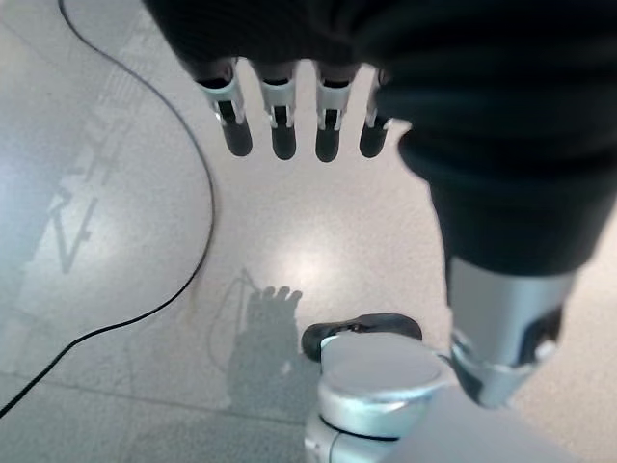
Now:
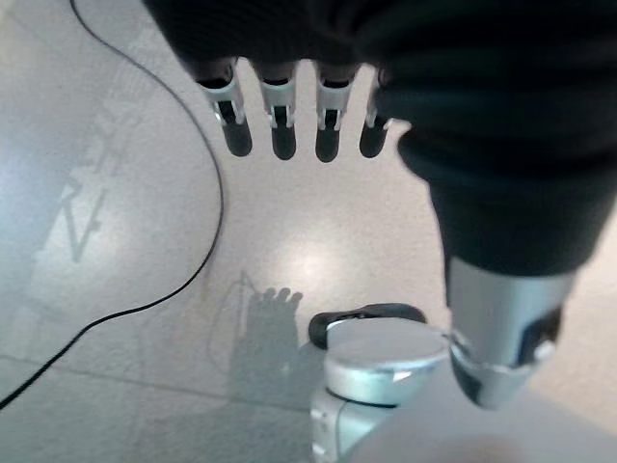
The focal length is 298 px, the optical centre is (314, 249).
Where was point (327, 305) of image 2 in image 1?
[320, 315]
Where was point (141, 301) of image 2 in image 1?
[131, 313]
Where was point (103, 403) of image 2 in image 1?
[93, 418]
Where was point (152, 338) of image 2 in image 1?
[143, 350]
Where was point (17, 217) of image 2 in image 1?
[6, 227]
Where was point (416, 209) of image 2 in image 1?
[411, 217]
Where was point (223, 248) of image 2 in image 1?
[215, 258]
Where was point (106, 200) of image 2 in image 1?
[96, 209]
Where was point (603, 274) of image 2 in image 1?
[599, 281]
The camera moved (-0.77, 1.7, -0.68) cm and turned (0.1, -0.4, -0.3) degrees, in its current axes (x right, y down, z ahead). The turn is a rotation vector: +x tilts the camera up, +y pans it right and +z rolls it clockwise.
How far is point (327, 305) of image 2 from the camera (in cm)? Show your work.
Same point in image 1: (320, 315)
Lens distortion: small
Corrected for the turn = (320, 315) rotated by (-0.1, 0.4, 0.3) degrees = (322, 316)
Disparity in y = 316 − 305 = 11 px
Pixels from centre = 316 − 249 = 67 px
Depth = (focal length × move down − pixels from centre × move ahead) ÷ disparity = (298 × 1.7 − 67 × (-0.68)) ÷ 11 = (506.6 − (-45.56)) ÷ 11 = 552.16 ÷ 11 = 50.2 cm
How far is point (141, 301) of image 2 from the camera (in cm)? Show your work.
Same point in image 1: (131, 313)
Lens distortion: small
Corrected for the turn = (131, 313) rotated by (-0.1, 0.4, 0.3) degrees = (133, 312)
Disparity in y = 312 − 301 = 11 px
Pixels from centre = 312 − 249 = 63 px
Depth = (focal length × move down − pixels from centre × move ahead) ÷ disparity = (298 × 1.7 − 63 × (-0.68)) ÷ 11 = (506.6 − (-42.84)) ÷ 11 = 549.44 ÷ 11 = 49.9 cm
